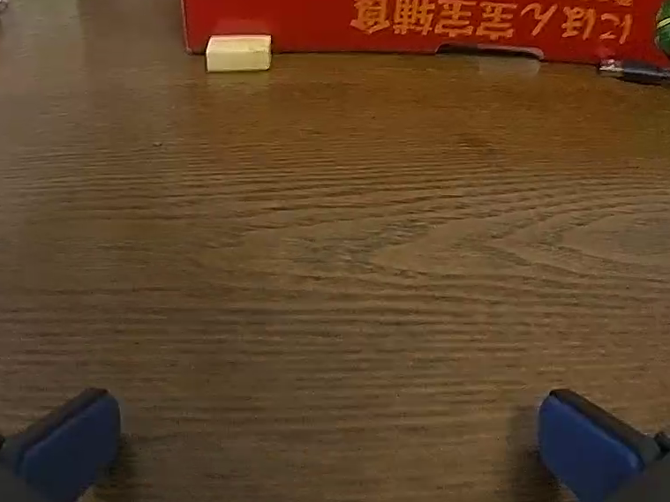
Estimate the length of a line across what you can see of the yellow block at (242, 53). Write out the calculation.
Actual span ≈ 3.2 cm
Edge pixels: (205, 53), (271, 53)
Span in pixels = 271 - 205 = 66 px
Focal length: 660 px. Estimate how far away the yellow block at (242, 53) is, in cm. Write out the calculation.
Distance = focal length · actual span / span in pixels = 660 · 3.2 / 66 = 32.0 cm
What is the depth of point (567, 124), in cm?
27.9
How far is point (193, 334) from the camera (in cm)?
17.8
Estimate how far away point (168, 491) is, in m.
0.140
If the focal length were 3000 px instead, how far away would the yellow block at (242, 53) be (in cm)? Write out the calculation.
Distance = focal length · actual span / span in pixels = 3000 · 3.2 / 66 = 145.5 cm
